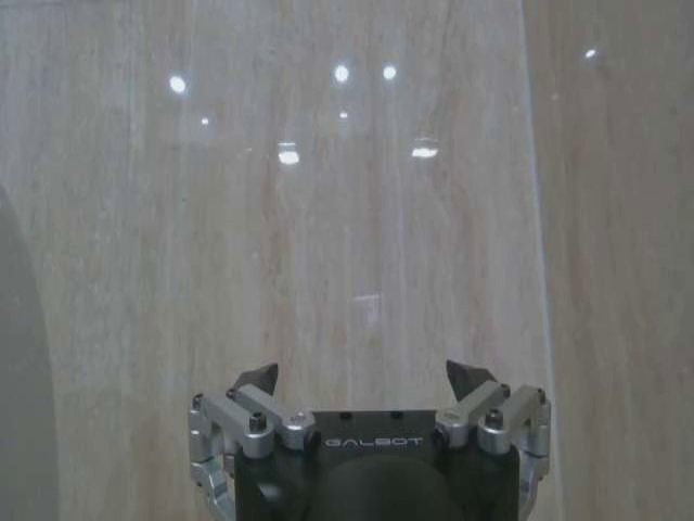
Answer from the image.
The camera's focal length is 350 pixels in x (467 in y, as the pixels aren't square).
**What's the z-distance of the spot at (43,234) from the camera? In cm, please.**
41.6 centimeters

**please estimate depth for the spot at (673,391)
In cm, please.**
23.9 centimeters

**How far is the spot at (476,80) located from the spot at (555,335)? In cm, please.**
24.8 centimeters

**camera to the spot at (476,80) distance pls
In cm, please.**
43.9 centimeters

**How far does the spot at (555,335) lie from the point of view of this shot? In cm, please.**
37.7 centimeters

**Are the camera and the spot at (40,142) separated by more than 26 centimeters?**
yes

